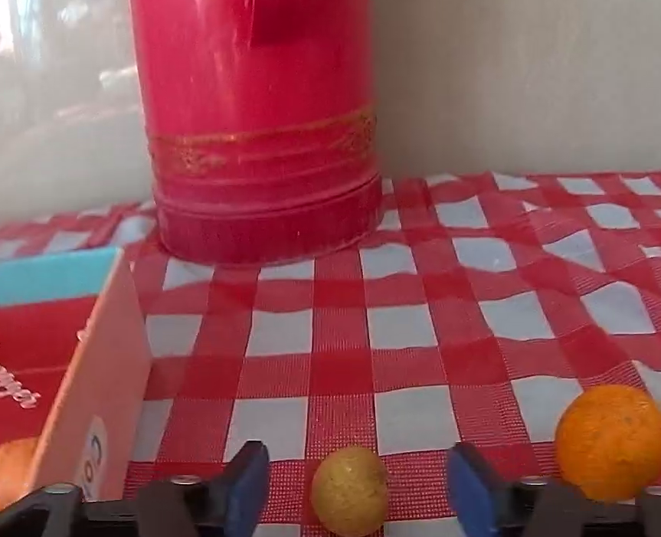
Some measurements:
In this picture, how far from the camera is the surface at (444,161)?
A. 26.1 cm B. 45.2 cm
B

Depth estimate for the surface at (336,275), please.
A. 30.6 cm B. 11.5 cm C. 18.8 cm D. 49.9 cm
A

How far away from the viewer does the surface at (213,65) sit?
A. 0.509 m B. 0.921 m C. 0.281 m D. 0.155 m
C

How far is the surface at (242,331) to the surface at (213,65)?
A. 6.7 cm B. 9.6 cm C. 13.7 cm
C

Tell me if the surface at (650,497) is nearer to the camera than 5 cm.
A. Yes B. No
B

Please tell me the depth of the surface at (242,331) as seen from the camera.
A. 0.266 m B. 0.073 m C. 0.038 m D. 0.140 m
A

